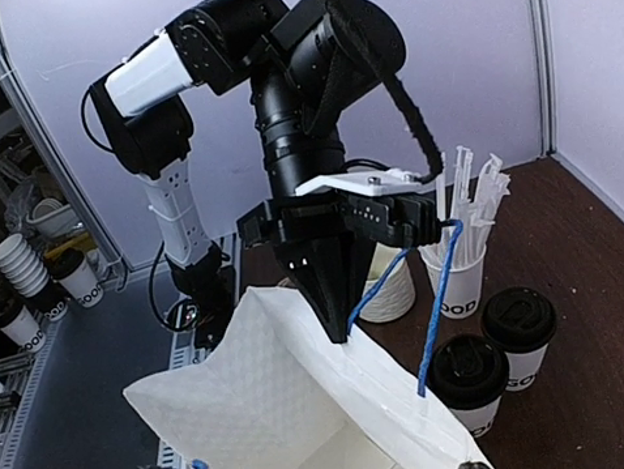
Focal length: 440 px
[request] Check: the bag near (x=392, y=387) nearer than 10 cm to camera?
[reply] nope
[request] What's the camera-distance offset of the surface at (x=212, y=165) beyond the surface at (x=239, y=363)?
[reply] By about 50.8 cm.
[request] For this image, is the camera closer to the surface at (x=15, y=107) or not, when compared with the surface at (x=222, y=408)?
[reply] nope
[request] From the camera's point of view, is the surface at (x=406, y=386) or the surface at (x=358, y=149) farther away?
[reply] The surface at (x=358, y=149) is further.
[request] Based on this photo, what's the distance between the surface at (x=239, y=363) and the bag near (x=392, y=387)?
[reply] Best guess: 14.7 cm.
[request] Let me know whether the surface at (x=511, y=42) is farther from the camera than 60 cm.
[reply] yep
